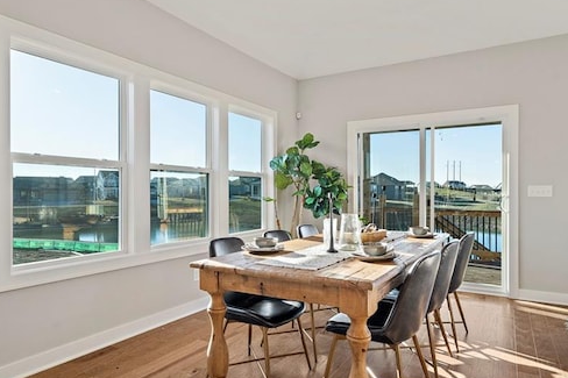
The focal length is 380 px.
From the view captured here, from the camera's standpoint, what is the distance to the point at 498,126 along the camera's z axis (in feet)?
14.3

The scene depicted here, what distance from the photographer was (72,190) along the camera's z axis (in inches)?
114

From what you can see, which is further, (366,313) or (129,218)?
(129,218)

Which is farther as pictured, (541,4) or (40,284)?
(541,4)

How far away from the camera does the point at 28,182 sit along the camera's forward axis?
261 cm

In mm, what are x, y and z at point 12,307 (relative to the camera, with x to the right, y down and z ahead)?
(-1723, 755, 2430)

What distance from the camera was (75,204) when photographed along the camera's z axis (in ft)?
9.57

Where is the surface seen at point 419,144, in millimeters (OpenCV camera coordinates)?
(1734, -563, 4827)

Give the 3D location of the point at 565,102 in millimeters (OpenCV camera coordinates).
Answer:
(2958, -904, 3956)

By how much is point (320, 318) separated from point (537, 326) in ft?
6.17

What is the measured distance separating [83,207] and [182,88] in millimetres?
1459

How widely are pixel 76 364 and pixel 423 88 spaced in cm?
452

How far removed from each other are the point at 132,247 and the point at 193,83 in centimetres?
170

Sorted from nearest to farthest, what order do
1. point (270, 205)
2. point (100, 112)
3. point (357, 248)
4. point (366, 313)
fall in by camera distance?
point (366, 313), point (357, 248), point (100, 112), point (270, 205)

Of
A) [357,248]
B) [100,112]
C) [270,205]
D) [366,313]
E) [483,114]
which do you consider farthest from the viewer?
[270,205]

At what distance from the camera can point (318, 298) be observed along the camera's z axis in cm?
178

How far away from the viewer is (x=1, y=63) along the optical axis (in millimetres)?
2391

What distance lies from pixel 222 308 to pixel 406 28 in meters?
3.33

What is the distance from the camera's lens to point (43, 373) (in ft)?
8.11

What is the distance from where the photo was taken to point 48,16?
8.64 ft

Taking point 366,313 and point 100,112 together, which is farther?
point 100,112

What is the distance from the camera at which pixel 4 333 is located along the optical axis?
238 cm

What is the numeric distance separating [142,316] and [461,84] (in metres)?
4.24
